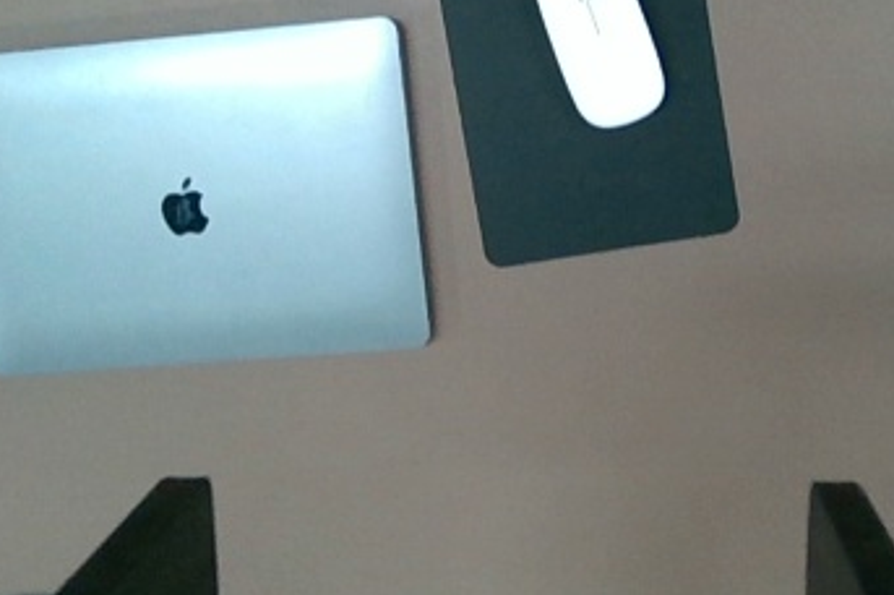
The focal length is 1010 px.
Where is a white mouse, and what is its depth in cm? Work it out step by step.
Position in the image: (598, 30)
Endpoints: (554, 50), (645, 17)
Size in pixels = sqrt((645 - 554)^2 + (50 - 17)^2) = 97 px
Actual size ≈ 5.8 cm
Depth = focal length * actual size / size in pixels = 1010 * 5.8 / 97 = 60.4 cm
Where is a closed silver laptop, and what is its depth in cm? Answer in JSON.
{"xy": [191, 202], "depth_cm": 65.1}
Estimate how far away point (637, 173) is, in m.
0.643
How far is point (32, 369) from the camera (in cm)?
67.3
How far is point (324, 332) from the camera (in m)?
0.657
